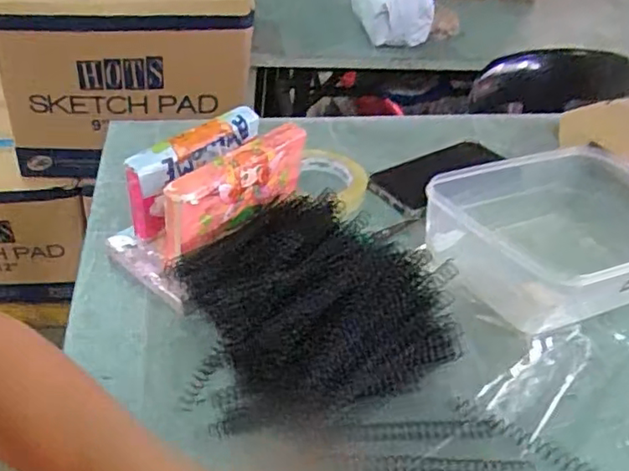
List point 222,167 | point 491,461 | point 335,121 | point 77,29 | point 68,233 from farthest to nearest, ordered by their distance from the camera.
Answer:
point 68,233, point 77,29, point 335,121, point 222,167, point 491,461

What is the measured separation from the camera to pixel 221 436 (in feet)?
1.435

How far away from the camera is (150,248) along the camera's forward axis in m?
0.547

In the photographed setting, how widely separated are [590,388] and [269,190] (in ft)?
1.001

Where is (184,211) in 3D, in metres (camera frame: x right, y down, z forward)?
(-0.108, -0.020, 0.487)

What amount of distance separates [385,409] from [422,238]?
0.697 ft

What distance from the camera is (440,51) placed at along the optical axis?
1388 millimetres

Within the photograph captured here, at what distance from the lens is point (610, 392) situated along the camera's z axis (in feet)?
1.737

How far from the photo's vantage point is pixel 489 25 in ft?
5.717

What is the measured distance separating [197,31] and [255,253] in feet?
2.335

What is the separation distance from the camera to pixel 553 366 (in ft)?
1.736

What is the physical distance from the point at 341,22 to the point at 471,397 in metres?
1.050

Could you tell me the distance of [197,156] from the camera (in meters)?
0.543

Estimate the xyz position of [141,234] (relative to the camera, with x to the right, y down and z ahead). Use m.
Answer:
(-0.163, -0.001, 0.547)

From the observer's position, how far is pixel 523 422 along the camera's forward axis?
48.4cm

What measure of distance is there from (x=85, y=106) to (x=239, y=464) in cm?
94.4

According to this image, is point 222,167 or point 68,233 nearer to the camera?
point 222,167

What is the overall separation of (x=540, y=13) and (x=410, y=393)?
1530 mm

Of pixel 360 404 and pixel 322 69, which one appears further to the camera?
pixel 322 69

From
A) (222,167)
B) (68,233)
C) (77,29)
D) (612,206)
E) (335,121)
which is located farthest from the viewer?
(68,233)

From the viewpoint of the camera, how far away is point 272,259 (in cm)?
52.7

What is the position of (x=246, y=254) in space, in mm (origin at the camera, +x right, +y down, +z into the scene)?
(-62, 17, 532)
